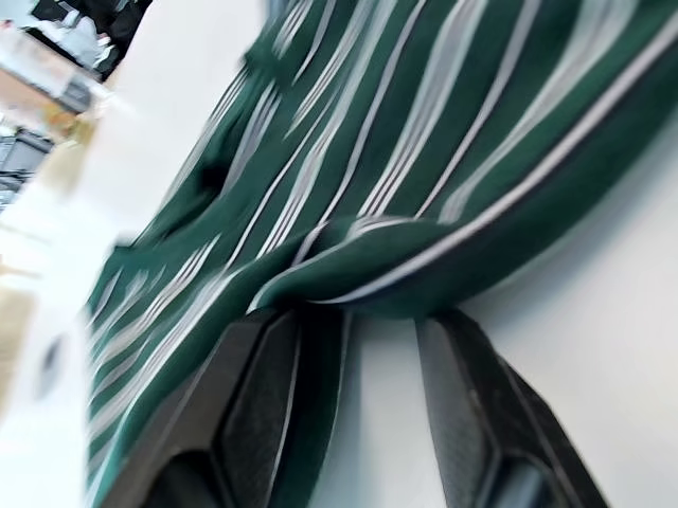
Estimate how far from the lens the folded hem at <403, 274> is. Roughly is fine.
approximately 3 inches
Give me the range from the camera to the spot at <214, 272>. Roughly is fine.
approximately 6 inches
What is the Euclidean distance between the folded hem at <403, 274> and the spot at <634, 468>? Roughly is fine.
approximately 3 inches
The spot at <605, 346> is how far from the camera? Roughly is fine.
approximately 3 inches
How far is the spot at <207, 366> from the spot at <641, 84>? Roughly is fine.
approximately 5 inches
